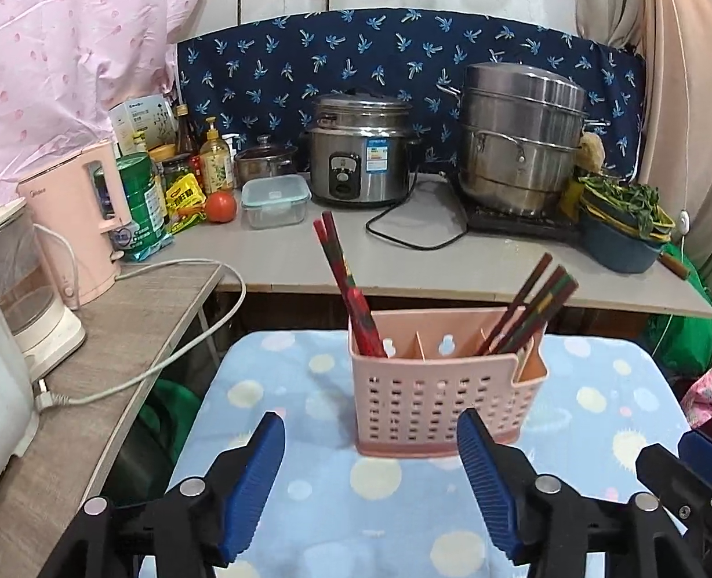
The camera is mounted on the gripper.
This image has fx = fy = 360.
distance pixel (363, 153) and pixel (613, 467)
[A] 24 centimeters
[B] 72 centimeters
[C] 41 centimeters

B

I'd like to know which is nearer the camera: pixel (613, 467) or pixel (107, 366).
[A] pixel (613, 467)
[B] pixel (107, 366)

A

Roughly how far is pixel (476, 364) from pixel (107, 366) in the actual scene?
[A] 28 centimeters
[B] 43 centimeters

B

which one is more distant pixel (476, 364) or pixel (499, 249)
[A] pixel (476, 364)
[B] pixel (499, 249)

B

What depth does the camera see pixel (246, 250) at?
[A] 67 centimeters
[B] 95 centimeters

A

distance from pixel (246, 250) to pixel (499, 249)?
[A] 15 centimeters
[B] 27 centimeters
[C] 92 centimeters
[D] 50 centimeters

D

Estimate depth: pixel (363, 153).
[A] 240 centimeters
[B] 133 centimeters
[C] 73 centimeters
[D] 41 centimeters

C

What's the z-distance of pixel (253, 544) from the camera?
[A] 26 centimeters
[B] 12 centimeters

A

